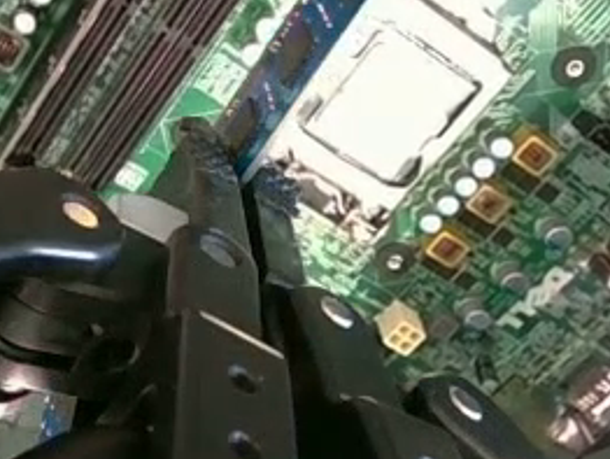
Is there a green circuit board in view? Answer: Yes, a green circuit board fills much of the background.
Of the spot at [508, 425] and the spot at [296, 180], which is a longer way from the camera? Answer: spot at [296, 180]
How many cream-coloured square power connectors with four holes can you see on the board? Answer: There is one, near the gripper's fingers.
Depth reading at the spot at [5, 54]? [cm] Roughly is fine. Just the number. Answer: 24
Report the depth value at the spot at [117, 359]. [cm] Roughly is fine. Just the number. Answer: 11
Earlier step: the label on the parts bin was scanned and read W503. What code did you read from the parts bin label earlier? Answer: W503
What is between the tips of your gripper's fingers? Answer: A blue stick that looks like a memory module is between the fingertips.
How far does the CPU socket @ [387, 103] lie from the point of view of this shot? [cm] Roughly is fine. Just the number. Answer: 26
